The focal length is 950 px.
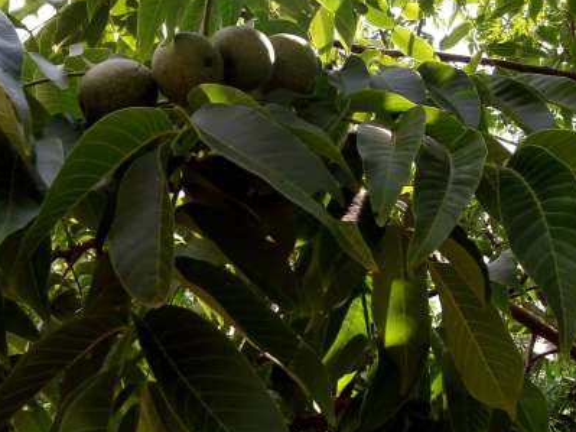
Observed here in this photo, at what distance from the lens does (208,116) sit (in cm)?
89

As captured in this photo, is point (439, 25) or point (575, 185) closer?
point (575, 185)

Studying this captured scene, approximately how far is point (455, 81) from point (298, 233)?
0.96ft

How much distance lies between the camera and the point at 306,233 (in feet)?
3.80

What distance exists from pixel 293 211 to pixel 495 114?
2958 mm

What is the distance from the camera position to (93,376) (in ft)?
3.14

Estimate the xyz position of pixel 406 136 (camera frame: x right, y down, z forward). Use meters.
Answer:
(0.12, -0.08, 0.95)

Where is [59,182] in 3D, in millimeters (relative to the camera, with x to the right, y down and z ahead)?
(-194, -28, 798)

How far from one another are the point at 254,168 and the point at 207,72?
13.3 inches

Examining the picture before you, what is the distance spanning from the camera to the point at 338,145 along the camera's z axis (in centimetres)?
107

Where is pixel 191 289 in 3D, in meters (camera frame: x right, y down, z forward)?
(-0.11, 0.08, 1.05)

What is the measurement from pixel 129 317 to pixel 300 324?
503mm

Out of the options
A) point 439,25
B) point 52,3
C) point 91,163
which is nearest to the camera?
point 91,163

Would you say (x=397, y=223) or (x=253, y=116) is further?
(x=397, y=223)

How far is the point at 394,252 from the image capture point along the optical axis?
3.52 ft

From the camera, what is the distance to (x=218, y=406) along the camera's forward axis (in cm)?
85

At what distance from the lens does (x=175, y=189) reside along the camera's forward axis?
1085 millimetres

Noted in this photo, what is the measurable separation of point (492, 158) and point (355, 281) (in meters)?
0.22

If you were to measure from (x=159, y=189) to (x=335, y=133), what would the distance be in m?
0.29

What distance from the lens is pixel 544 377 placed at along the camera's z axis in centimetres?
368

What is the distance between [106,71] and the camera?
110 centimetres

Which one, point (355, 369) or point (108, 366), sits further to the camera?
point (355, 369)

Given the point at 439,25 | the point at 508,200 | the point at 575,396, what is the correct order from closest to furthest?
the point at 508,200
the point at 575,396
the point at 439,25
